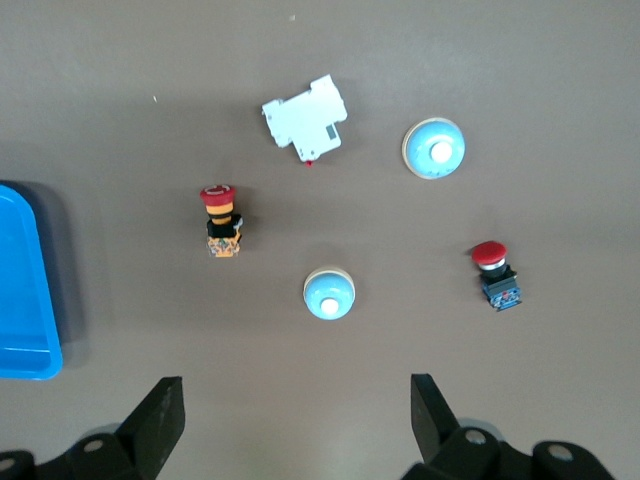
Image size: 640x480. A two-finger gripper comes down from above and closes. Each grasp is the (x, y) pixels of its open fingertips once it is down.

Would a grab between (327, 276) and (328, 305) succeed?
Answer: No

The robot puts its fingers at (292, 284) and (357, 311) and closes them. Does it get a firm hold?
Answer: Yes

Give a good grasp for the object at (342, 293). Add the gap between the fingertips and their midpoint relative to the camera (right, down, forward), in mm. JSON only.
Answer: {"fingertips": [[295, 290], [362, 291]], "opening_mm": 82, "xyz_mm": [8, 61, 476]}

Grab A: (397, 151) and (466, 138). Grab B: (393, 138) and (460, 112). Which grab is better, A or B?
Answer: A

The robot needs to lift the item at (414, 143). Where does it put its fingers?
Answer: [[411, 182], [450, 110]]

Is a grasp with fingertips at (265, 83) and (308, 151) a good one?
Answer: No

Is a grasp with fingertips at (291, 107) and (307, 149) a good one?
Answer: No

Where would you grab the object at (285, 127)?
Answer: [[272, 139], [349, 104]]

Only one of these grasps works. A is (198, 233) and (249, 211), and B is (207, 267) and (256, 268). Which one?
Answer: A

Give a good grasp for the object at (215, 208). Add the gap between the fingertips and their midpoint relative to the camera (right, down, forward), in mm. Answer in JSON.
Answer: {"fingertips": [[200, 220], [251, 218]], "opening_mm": 60, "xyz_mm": [-112, -26, 449]}

